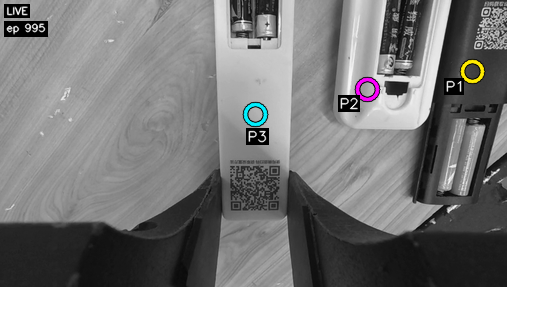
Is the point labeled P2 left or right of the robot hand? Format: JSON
{"estimate": "right"}
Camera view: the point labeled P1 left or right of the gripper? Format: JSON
{"estimate": "right"}
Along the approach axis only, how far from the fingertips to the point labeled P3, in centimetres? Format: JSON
{"estimate_cm": 0.8}
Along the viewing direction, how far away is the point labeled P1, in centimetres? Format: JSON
{"estimate_cm": 12.9}
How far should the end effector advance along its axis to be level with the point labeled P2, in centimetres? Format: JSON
{"estimate_cm": 1.8}
